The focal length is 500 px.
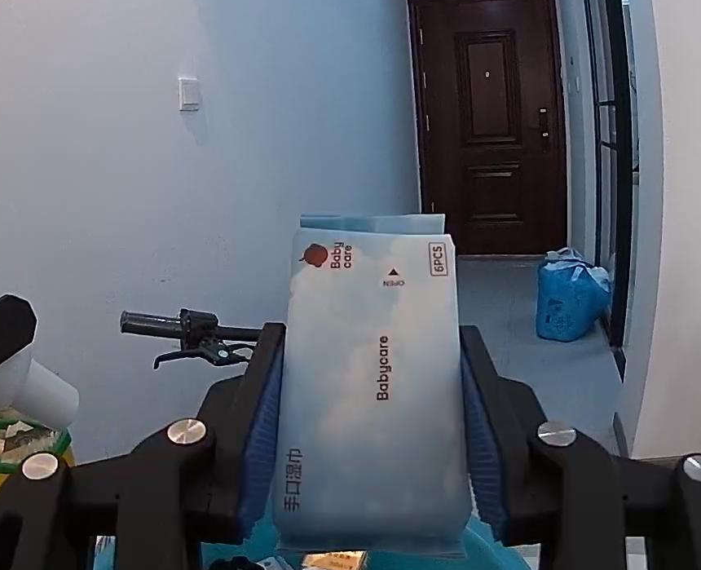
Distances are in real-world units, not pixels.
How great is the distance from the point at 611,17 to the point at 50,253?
233.5 centimetres

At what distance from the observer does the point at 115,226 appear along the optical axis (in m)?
1.048

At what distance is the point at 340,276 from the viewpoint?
0.123 metres

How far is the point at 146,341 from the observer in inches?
45.83

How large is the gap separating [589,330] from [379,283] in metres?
2.738

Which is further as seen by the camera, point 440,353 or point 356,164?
point 356,164

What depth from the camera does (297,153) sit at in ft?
6.233

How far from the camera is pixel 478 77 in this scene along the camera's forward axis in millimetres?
3599

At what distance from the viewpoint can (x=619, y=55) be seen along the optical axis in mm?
1865

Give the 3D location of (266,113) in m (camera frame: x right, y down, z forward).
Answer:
(-0.294, -0.587, 1.654)

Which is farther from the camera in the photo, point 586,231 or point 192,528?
point 586,231

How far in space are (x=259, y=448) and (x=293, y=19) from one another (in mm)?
2009

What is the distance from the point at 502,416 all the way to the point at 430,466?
0.023 m

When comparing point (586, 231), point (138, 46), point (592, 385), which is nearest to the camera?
point (138, 46)

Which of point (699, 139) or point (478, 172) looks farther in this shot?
point (478, 172)

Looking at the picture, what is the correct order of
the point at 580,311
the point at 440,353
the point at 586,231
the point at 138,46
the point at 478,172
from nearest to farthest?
the point at 440,353
the point at 138,46
the point at 580,311
the point at 586,231
the point at 478,172

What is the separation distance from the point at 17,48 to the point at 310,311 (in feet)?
3.159

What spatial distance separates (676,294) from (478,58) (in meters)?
2.959

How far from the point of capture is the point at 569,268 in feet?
7.995

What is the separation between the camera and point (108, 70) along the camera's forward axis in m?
0.960

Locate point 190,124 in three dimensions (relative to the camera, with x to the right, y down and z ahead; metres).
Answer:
(-0.440, -0.425, 1.267)

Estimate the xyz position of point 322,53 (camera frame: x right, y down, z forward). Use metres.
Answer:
(-0.131, -1.027, 2.073)

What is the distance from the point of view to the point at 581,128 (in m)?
2.940
